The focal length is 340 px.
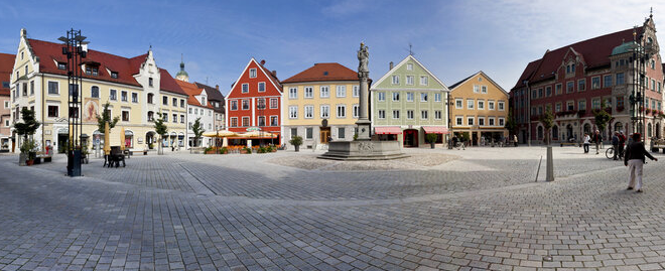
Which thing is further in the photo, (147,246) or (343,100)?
(343,100)

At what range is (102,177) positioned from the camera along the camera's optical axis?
13817 mm

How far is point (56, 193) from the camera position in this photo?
9424 mm

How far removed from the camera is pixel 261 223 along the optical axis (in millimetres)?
5817

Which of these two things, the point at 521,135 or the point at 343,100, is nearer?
the point at 343,100

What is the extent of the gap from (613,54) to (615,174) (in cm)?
4382

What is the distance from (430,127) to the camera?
2011 inches

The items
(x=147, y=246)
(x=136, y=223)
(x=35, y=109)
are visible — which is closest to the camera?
(x=147, y=246)

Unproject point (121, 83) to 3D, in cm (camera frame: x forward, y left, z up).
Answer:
(4932, 2925, 723)

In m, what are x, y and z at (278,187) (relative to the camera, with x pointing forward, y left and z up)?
(9.96, 1.55, -1.54)

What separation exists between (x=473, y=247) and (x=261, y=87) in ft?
169

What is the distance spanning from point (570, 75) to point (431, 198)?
54894mm

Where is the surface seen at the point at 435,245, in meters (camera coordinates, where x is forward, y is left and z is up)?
(4.32, -1.36, -1.44)

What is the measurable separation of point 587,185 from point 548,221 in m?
5.35

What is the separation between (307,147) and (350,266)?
1712 inches

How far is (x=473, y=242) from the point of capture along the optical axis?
4.39 m

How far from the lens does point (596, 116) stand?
38050mm

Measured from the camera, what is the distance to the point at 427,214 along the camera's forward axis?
6120mm

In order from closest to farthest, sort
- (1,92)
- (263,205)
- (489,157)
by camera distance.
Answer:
(263,205) < (489,157) < (1,92)

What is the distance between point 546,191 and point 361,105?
15.1 metres

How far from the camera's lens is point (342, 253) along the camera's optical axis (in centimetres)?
417

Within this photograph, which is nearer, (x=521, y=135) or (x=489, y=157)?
(x=489, y=157)

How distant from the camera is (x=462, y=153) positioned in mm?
28232
